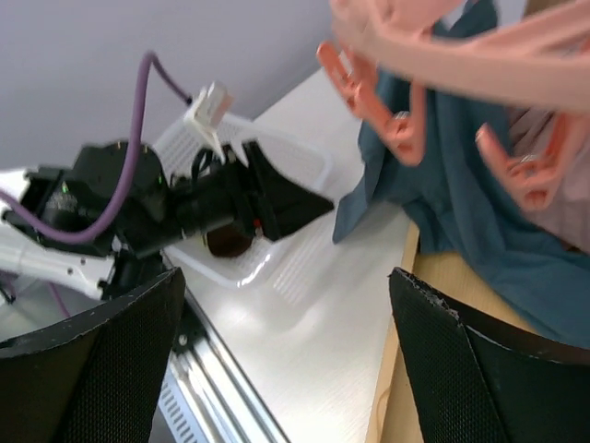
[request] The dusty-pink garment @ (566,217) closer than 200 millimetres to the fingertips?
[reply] Nope
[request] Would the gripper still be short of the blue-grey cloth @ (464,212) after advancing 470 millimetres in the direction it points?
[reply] Nope
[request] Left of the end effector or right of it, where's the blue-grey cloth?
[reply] Right
